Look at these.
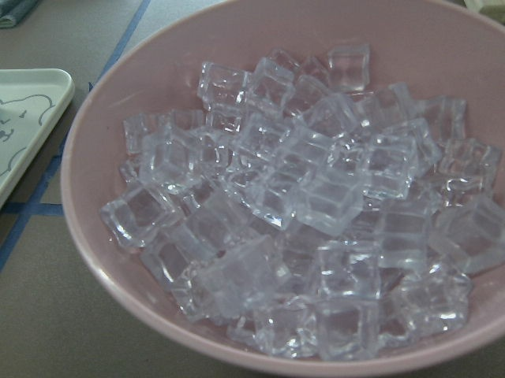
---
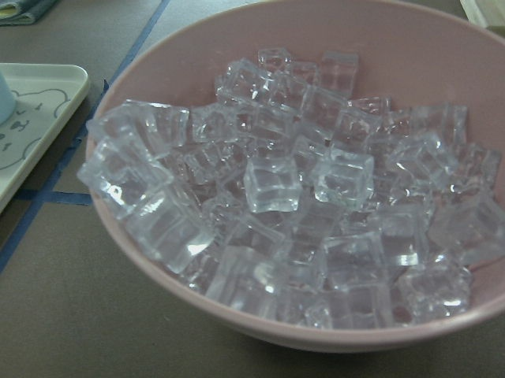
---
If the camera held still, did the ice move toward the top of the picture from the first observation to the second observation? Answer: No.
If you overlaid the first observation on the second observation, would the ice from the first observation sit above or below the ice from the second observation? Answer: Above.
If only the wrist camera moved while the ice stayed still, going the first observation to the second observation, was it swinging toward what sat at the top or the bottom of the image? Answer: The top.
